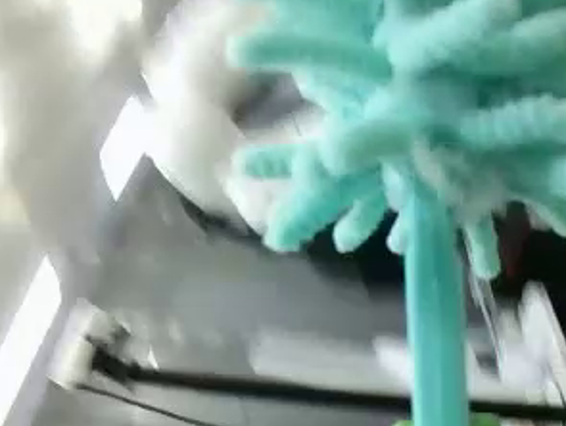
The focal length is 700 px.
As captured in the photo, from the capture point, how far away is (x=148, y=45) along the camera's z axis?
181.83 inches

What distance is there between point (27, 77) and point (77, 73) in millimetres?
579

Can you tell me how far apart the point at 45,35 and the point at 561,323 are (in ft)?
8.971

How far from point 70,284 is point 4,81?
4.167 ft

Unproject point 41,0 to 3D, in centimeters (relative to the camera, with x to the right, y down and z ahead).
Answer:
(-111.9, -97.9, 300.0)

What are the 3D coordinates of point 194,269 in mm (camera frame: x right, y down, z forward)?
(-539, 336, 4201)

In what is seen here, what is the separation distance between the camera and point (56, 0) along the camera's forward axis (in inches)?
124.82

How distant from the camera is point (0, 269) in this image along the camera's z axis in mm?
2893

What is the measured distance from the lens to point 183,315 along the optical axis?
385.9 cm

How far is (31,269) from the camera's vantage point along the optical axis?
125.65 inches

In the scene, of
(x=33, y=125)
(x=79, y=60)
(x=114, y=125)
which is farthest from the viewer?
(x=114, y=125)

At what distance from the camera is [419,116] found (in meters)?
0.109

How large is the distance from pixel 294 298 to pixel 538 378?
121.24 inches

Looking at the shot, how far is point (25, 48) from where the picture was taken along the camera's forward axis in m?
2.910

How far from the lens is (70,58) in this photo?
3430 millimetres

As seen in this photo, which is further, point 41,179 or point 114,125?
point 114,125

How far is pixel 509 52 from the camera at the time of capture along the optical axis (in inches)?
4.09

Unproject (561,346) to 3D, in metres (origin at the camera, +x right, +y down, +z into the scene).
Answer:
(0.423, 0.201, 0.993)

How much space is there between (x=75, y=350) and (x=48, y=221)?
9.761 feet

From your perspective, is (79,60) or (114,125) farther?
(114,125)

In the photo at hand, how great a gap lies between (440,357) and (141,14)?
15.135 ft

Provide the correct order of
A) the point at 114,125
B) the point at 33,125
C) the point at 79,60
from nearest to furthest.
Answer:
1. the point at 33,125
2. the point at 79,60
3. the point at 114,125
